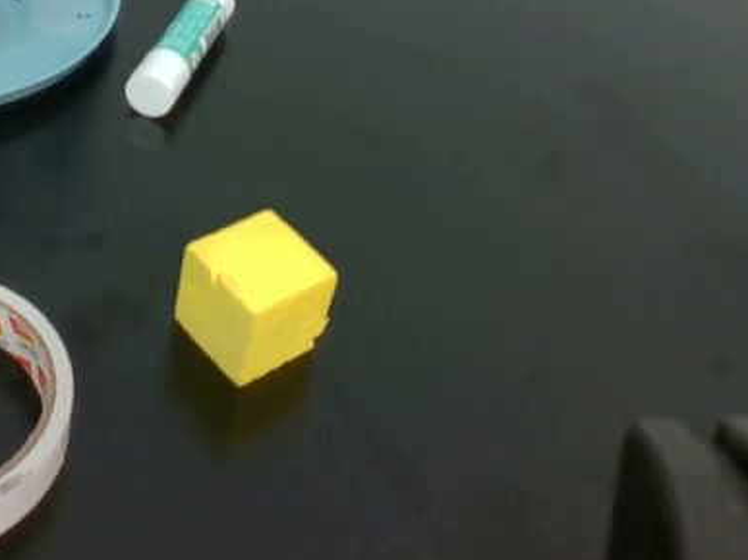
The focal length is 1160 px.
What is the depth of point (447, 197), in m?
0.44
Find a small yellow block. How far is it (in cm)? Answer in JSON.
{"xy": [256, 290], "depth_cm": 34.6}
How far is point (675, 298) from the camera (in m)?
0.42
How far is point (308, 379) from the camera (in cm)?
36.6
